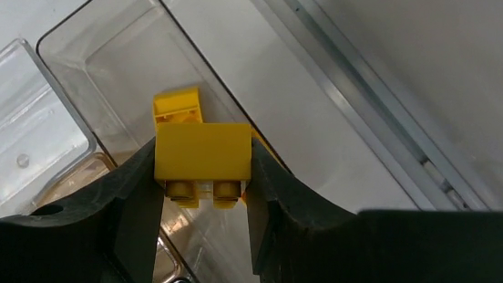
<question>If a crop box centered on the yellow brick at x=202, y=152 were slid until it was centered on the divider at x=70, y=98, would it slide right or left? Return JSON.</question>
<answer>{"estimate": "left"}</answer>
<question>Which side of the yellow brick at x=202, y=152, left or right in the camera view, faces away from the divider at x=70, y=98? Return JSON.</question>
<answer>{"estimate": "right"}</answer>
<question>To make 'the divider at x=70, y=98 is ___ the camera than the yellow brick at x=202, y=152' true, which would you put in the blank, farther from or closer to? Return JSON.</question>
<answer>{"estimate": "farther from"}</answer>
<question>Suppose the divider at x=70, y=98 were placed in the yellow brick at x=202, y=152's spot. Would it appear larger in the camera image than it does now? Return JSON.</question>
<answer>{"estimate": "yes"}</answer>
